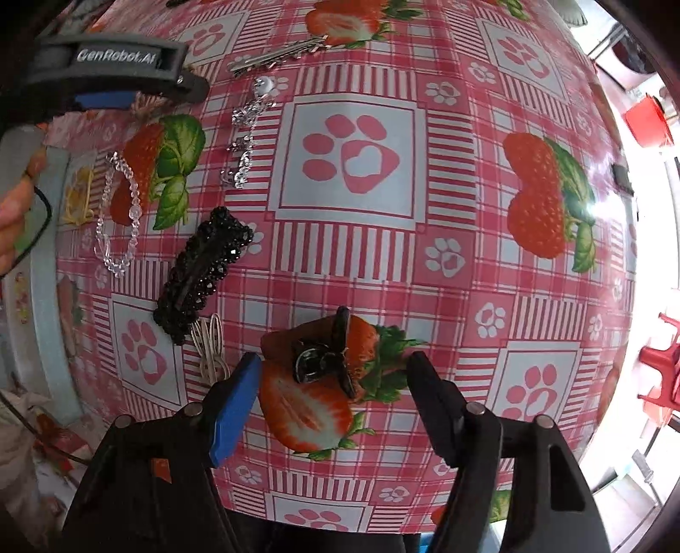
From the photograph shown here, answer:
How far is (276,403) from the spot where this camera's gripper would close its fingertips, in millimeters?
40

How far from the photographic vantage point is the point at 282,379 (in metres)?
0.13

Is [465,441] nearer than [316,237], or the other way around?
[465,441]

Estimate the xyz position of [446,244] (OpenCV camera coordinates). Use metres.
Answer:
(0.054, -0.022, 0.116)

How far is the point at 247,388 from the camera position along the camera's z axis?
98 millimetres

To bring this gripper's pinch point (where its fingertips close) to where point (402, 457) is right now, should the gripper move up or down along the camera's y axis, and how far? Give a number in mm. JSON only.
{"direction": "down", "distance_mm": 62}

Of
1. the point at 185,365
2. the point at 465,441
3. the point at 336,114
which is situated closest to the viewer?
the point at 465,441

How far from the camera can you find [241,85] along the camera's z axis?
0.389 ft

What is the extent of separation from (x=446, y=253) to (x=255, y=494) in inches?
7.92

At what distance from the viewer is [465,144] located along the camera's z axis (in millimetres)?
109

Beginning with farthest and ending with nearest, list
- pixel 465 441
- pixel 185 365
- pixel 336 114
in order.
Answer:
pixel 185 365 > pixel 336 114 > pixel 465 441

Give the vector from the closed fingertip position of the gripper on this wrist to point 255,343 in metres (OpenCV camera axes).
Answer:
(-0.041, -0.009, 0.001)

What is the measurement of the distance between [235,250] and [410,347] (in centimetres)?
9.7

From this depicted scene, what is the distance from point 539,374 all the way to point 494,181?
0.12 metres

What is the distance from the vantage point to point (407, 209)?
0.381ft

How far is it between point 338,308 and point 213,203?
0.09 metres

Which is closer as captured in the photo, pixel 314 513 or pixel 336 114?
pixel 336 114

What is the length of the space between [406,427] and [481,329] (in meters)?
0.07

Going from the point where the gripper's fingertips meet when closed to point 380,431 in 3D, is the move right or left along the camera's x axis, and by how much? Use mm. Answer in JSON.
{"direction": "right", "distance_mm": 25}

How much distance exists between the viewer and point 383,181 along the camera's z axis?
11.6 cm

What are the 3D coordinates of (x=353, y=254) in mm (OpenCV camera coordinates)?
(10, -16, 121)

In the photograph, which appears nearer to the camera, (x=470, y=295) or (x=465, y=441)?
(x=465, y=441)

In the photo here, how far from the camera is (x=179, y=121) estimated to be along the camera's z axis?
124 mm

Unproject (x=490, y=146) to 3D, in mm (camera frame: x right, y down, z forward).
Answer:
(86, -78, 108)

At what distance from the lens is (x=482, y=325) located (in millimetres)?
117

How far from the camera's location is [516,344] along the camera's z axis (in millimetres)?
116

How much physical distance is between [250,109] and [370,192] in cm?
8.6
